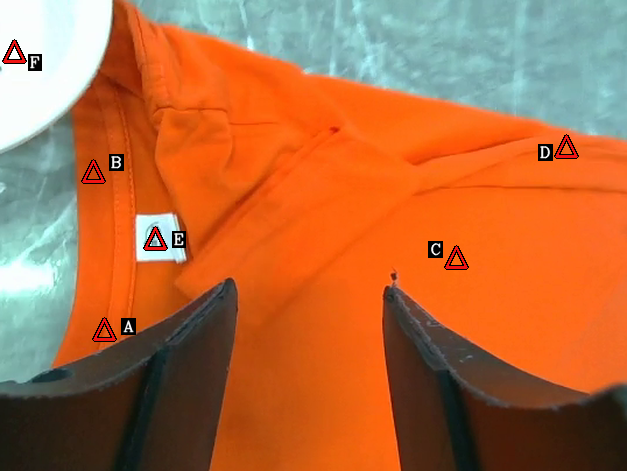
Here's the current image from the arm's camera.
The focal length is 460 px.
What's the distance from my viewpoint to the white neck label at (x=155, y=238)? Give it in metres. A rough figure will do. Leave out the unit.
0.25
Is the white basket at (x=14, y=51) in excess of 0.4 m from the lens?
No
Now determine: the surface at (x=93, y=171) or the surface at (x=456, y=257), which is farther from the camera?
surface at (x=456, y=257)
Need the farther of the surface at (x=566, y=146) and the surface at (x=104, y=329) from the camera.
surface at (x=566, y=146)
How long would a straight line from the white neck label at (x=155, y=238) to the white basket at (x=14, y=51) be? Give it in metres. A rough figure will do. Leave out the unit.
0.12
